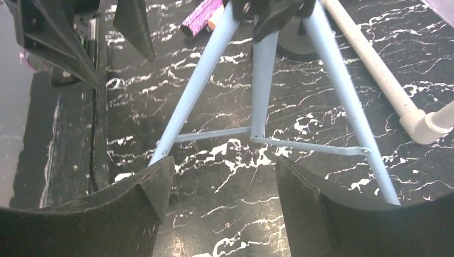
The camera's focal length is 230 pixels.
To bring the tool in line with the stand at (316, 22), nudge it right.
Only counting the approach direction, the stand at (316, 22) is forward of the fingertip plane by 0.068 meters.
